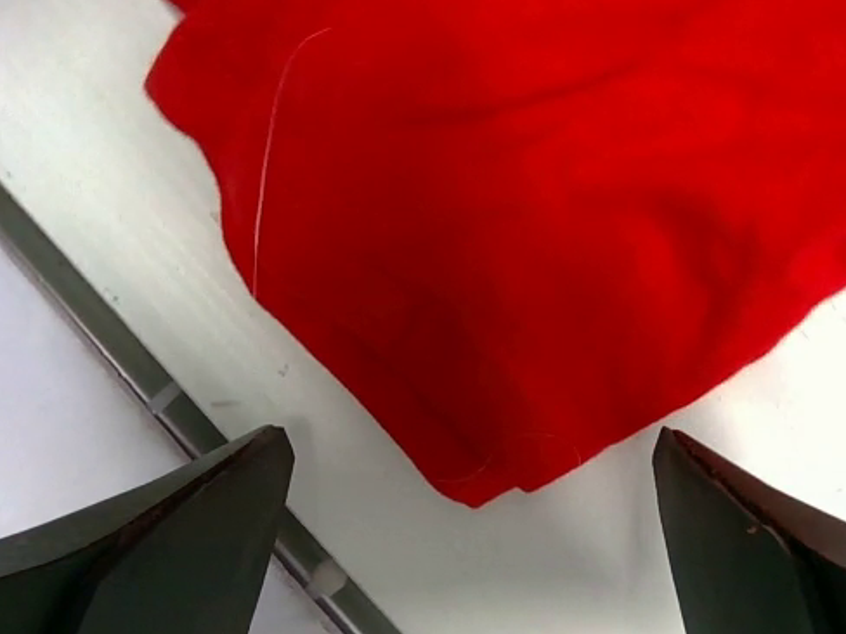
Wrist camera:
TCP advance needed to reach the fabric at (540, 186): 4 centimetres
the fabric left/right of gripper: Right
